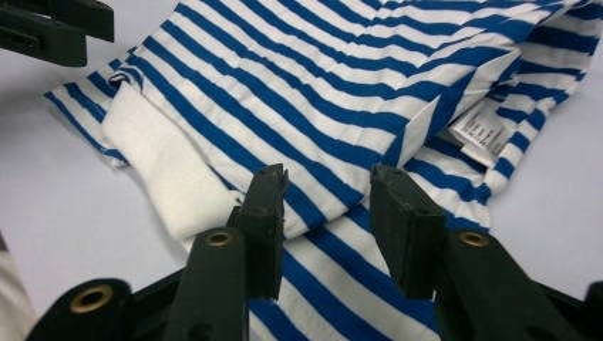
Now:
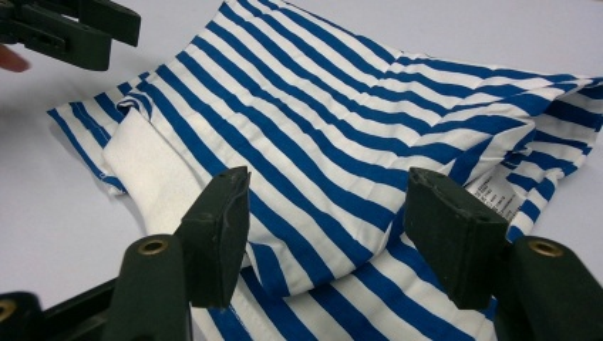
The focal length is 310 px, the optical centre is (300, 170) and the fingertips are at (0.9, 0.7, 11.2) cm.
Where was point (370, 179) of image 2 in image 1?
[358, 125]
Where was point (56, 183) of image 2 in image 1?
[62, 161]
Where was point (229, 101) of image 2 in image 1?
[217, 65]
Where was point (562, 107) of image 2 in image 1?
[555, 35]
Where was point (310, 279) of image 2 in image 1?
[304, 222]
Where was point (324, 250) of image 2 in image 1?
[316, 196]
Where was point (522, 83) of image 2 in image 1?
[509, 11]
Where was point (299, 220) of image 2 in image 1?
[291, 170]
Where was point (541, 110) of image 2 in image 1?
[525, 36]
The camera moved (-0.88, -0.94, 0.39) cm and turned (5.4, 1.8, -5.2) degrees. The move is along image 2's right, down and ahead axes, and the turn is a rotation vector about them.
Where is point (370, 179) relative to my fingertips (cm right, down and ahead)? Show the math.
Match in image 1: (358, 125)
Lens distortion: small
Without the rotation = (358, 125) rotated by (-5.4, -1.8, 5.2) degrees = (350, 160)
Shift in x = 350 - 370 = -20 px
Pixels from centre = 350 - 300 = 50 px
Depth = (focal length * move right - pixels from centre * move ahead) / shift = (310 * (-0.88) - 50 * 0.39) / (-20) = (-272.8 - 19.5) / (-20) = -292.3 / (-20) = 14.6 cm
Right of the camera = (x - centre x) * depth / focal length = (370 - 300) * 14.6 / 310 = 3.3 cm
Down from the camera = (y - centre y) * depth / focal length = (179 - 170) * 14.6 / 310 = 0.4 cm
Offset = (right, down, depth) - fingertips = (3.3, 0.4, 14.6) - (0.9, 0.7, 11.2) = (2.4, -0.3, 3.4) cm
Between the fingers? no
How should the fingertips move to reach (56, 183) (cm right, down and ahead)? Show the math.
Match in image 1: (62, 161)
Lens distortion: small
Without the rotation = (62, 161) rotated by (-5.4, -1.8, 5.2) degrees = (47, 168)
Shift in y = 168 - 183 = -15 px
Pixels from centre = 168 - 170 = -2 px
Depth = (focal length * move down - pixels from centre * move ahead) / shift = (310 * (-0.94) - (-2) * 0.39) / (-15) = (-291.4 - (-0.78)) / (-15) = -290.62 / (-15) = 19.4 cm
Right of the camera: about -15.5 cm
Down from the camera: about 0.9 cm
Offset = (right, down, depth) - fingertips = (-15.5, 0.9, 19.4) - (0.9, 0.7, 11.2) = (-16.4, 0.2, 8.2) cm
Between the fingers? no
